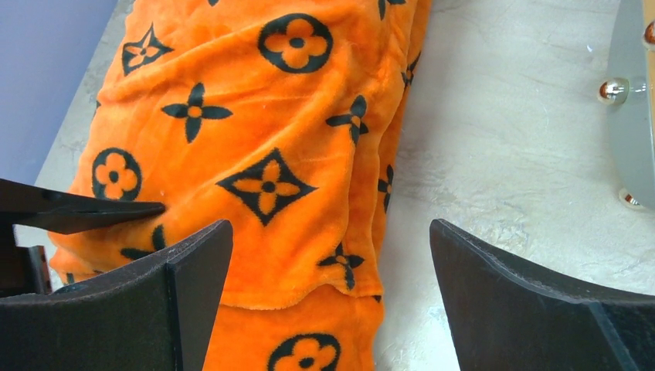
how about pixel (x=520, y=340), is it farther than 20 centimeters from the camera
no
how about pixel (x=232, y=86), is it farther than 39 centimeters from the camera
no
how about pixel (x=607, y=265), is it farther than 20 centimeters from the camera
yes
how about pixel (x=563, y=104), is it farther than 70 centimeters from the camera
no
how about pixel (x=61, y=103), is it farther than 30 centimeters from the camera
yes
how about pixel (x=568, y=101), is it farther than 50 centimeters from the camera
no
